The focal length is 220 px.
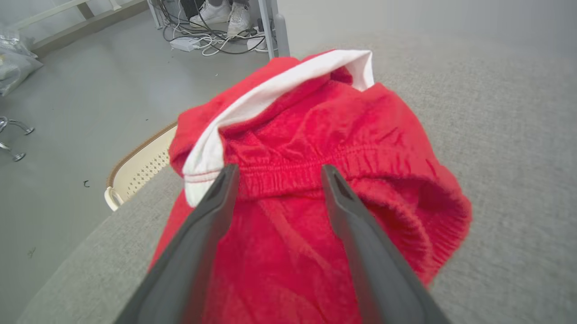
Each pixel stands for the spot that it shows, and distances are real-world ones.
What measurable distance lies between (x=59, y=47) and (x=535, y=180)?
2687mm

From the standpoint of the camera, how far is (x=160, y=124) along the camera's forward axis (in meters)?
0.815

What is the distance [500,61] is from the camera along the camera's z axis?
18.9 cm

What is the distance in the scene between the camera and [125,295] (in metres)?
0.116

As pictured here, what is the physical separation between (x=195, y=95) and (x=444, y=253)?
98.6 cm

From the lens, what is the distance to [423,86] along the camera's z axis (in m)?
0.176

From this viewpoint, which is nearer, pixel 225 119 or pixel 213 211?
pixel 213 211

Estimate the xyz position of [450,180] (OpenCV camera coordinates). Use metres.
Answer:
(0.066, 0.010, 0.089)

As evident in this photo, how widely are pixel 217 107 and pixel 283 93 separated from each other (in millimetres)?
46

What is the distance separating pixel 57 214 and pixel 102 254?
0.730m

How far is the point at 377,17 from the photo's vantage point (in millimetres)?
529

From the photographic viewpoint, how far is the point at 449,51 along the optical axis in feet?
0.706

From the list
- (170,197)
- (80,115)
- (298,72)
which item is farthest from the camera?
(80,115)

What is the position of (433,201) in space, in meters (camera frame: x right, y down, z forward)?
(0.062, 0.019, 0.093)

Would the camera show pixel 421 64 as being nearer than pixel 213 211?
No

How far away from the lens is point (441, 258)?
87 millimetres

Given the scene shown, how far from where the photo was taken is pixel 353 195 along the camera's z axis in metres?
0.082

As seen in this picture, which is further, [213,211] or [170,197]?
[170,197]

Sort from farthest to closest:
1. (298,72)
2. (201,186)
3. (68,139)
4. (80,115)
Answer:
(80,115), (68,139), (298,72), (201,186)

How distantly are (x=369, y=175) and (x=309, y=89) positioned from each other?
0.068 meters

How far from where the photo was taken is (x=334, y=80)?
0.157 meters

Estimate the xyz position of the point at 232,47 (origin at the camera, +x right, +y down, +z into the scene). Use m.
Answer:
(-0.290, -0.579, 1.150)

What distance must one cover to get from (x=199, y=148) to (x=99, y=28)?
254.3 centimetres
